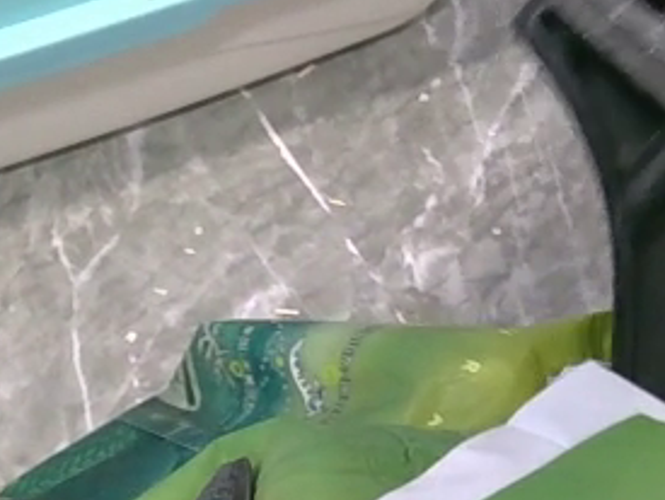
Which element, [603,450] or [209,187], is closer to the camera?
[603,450]

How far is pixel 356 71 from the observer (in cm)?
45.8

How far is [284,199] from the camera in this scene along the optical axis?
42.4 cm

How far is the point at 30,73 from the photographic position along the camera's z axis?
356mm

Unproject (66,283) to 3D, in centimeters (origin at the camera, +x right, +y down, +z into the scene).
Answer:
(-11.4, 1.5, 40.5)

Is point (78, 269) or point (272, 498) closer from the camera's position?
point (272, 498)

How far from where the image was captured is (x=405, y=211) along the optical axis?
421 mm

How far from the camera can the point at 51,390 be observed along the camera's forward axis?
381 mm

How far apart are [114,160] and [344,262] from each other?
0.381ft

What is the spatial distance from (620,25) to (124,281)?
0.28 meters

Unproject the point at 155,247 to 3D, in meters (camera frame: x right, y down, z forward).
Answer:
(-0.077, 0.000, 0.413)

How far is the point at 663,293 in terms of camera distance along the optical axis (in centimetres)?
18.5

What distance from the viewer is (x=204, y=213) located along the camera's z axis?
42.1 cm

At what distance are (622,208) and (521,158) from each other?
25.9cm

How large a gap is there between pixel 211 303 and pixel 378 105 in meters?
0.12

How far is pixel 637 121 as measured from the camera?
7.00 inches

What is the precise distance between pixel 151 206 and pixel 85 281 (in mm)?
45

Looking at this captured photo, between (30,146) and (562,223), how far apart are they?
0.768 ft

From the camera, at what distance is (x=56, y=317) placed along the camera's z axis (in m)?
0.40

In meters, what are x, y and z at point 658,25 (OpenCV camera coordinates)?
(0.056, -0.038, 0.169)
